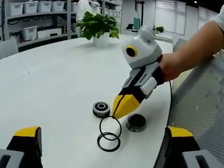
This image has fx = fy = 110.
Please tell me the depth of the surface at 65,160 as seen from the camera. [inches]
6.2 in
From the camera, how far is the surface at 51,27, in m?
2.375 m
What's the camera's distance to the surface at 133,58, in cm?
24.1 cm
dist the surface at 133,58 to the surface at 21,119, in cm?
31.5 cm
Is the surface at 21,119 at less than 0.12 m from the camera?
no
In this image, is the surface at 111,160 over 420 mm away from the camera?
no
